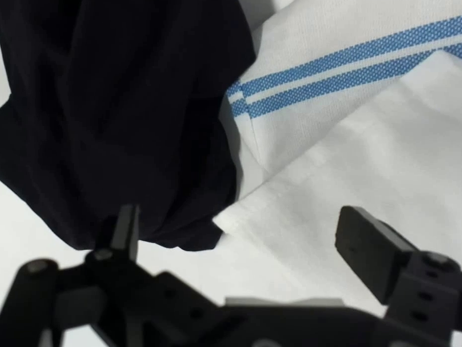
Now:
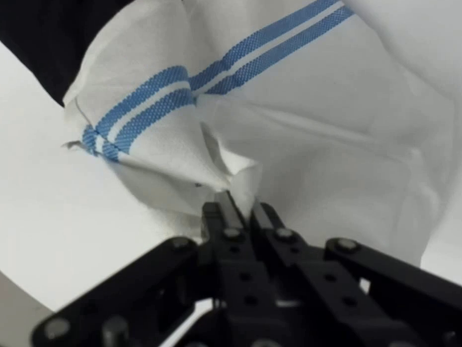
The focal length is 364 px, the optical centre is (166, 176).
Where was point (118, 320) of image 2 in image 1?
on the gripper
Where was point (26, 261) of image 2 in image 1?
out of view
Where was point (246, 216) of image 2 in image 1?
on the gripper
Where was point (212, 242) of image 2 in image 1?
on the gripper
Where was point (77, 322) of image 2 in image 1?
on the gripper
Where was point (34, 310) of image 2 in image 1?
out of view
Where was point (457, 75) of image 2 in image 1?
out of view
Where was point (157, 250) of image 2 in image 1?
on the gripper
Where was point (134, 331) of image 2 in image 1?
on the gripper
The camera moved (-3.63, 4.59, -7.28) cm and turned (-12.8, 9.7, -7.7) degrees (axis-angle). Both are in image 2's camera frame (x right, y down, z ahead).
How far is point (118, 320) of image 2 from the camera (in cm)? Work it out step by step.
Match in image 1: it moves with the camera, so can't triangulate
Depth: about 8.9 cm
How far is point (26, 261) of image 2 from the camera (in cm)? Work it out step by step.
Match in image 1: out of view, so can't triangulate
Depth: about 74.0 cm
